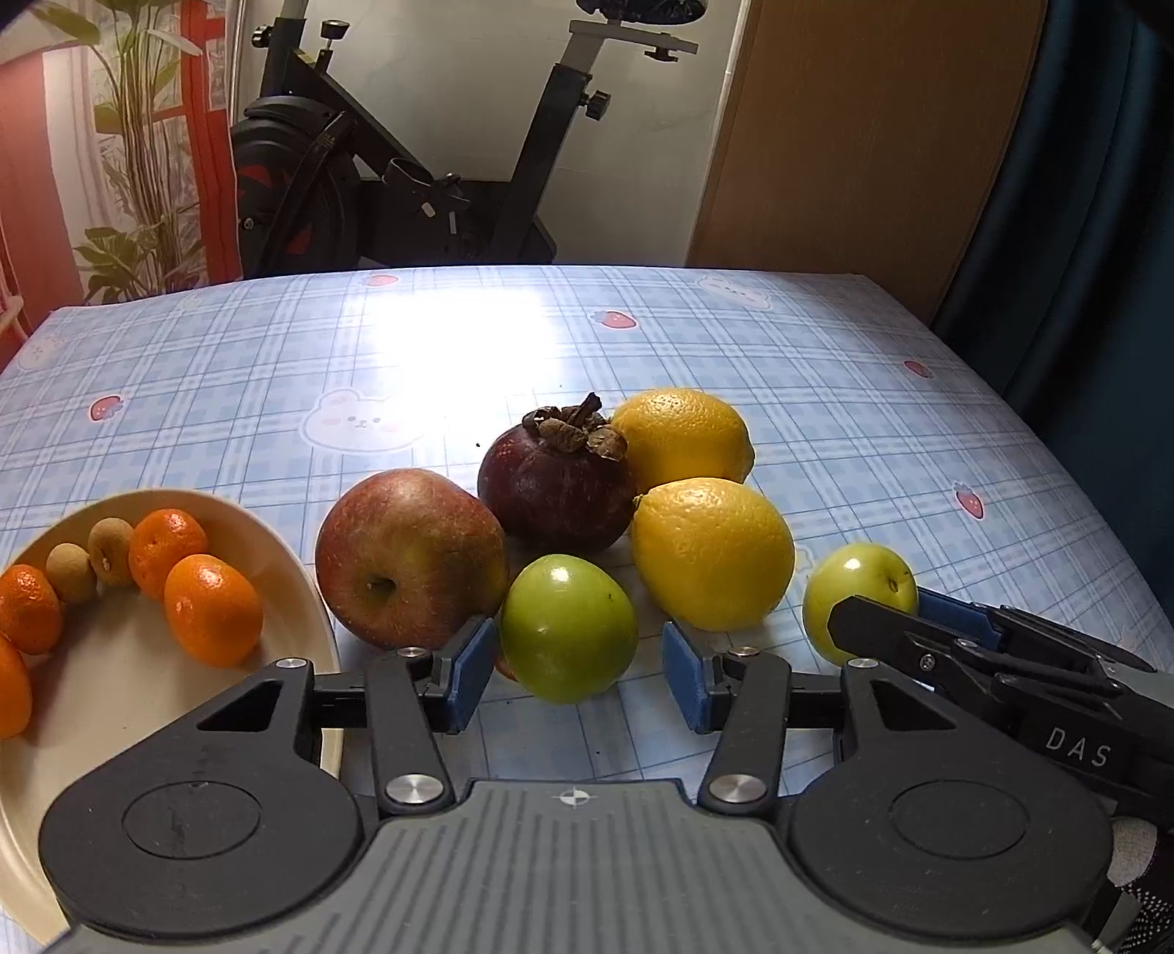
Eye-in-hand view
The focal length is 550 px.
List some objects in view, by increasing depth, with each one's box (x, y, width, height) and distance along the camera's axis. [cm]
small orange mandarin: [163, 554, 100, 113], 15.0 cm
red apple: [316, 468, 192, 181], 15.6 cm
brown longan: [87, 517, 47, 70], 16.2 cm
small orange mandarin: [128, 508, 80, 92], 16.5 cm
yellow lemon: [631, 477, 164, 153], 18.1 cm
yellow lemon: [611, 387, 143, 105], 21.9 cm
black exercise bike: [231, 0, 475, 278], 85.7 cm

